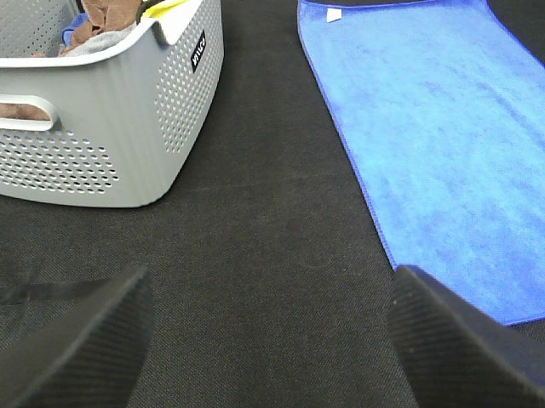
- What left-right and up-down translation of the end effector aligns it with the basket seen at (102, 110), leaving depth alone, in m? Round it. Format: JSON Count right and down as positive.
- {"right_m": -0.13, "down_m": -0.01}
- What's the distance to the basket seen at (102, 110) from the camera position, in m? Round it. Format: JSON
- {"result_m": 0.34}
